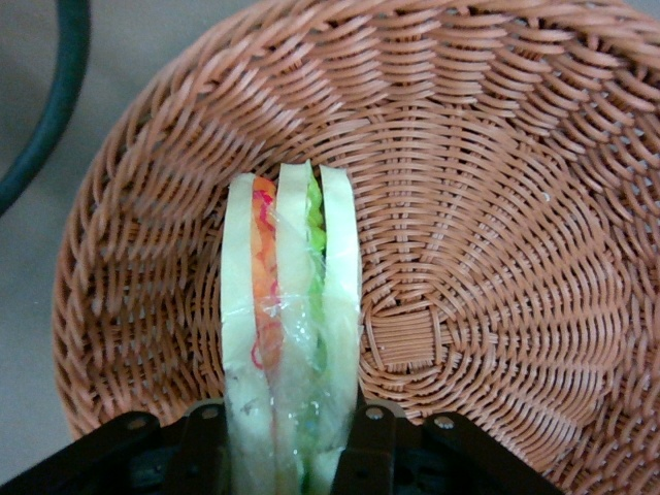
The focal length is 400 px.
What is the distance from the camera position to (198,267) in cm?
19.5

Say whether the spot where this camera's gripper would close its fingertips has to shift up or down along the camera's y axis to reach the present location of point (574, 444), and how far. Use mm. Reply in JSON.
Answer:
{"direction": "down", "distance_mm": 45}

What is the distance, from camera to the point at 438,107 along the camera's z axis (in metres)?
0.176

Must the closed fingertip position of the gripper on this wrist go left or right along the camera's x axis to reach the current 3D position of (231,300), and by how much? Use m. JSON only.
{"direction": "left", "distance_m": 0.021}

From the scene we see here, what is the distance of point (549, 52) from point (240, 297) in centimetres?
13.8

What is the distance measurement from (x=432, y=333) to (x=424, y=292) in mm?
21

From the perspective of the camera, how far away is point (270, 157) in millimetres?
184

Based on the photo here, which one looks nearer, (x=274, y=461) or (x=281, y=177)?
(x=274, y=461)

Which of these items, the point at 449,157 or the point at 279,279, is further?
the point at 449,157

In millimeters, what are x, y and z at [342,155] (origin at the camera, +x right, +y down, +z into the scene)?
(5, -44, 181)

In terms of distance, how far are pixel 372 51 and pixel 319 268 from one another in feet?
0.284

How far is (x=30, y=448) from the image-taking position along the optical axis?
0.232 m

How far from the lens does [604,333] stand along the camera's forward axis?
192mm

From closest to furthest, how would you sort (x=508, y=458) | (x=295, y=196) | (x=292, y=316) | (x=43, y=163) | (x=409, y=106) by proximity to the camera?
(x=508, y=458)
(x=292, y=316)
(x=295, y=196)
(x=409, y=106)
(x=43, y=163)

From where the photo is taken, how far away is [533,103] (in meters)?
0.166

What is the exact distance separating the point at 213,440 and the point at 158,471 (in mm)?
16

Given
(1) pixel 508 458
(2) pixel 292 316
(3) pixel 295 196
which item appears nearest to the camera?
(1) pixel 508 458

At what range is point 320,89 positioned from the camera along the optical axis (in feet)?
0.542

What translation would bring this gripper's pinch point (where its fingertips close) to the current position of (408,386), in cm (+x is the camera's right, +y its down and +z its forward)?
(5.0, 1.4, 3.4)

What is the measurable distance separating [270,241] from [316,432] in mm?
63

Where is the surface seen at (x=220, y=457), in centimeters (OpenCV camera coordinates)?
(-2.7, 4.8, 9.4)

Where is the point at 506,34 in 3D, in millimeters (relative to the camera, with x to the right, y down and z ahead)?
(62, -78, 142)

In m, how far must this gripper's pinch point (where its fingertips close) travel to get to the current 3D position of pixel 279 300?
0.050

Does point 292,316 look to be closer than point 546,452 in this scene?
Yes

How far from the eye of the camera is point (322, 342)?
127 millimetres

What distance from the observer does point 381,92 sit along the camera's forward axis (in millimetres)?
172

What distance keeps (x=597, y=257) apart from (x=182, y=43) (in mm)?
220
